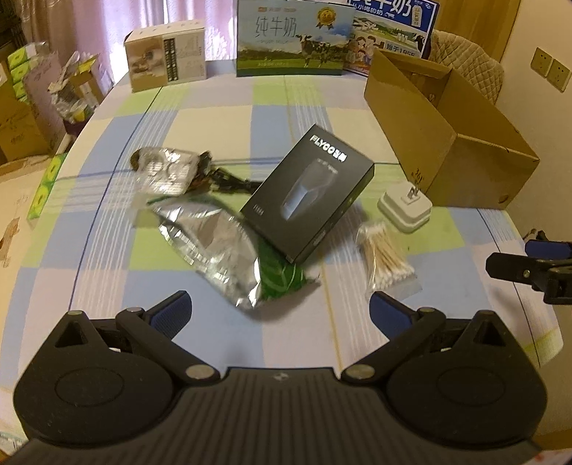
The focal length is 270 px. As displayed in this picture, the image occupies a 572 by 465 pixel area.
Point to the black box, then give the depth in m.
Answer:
[307,192], 0.266 m

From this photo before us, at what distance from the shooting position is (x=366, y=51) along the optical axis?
0.591 m

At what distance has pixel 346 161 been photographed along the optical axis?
26.0 cm

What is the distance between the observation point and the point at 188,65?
1.678ft

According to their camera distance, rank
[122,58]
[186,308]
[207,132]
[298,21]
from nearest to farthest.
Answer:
[186,308] → [207,132] → [298,21] → [122,58]

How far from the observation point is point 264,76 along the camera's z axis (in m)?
0.584

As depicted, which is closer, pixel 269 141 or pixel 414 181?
pixel 414 181

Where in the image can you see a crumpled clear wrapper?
(165,170)

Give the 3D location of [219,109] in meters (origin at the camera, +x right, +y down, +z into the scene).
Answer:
(-0.128, -0.237, 0.479)

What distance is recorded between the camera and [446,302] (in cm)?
28.5

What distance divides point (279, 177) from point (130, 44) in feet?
1.622

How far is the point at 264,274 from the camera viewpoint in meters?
0.243

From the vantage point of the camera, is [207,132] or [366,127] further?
[366,127]

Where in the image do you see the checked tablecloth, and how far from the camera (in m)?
[223,103], 0.493 m

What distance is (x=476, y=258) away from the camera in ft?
1.070

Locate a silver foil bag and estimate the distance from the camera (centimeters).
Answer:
[219, 250], 26.3 centimeters

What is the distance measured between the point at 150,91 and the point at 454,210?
66.4cm

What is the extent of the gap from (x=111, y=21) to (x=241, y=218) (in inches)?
63.64

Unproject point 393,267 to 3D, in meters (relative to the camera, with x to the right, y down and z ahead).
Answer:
(0.120, 0.039, 0.288)

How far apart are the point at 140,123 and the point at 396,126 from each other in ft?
1.548

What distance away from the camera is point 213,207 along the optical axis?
280 millimetres
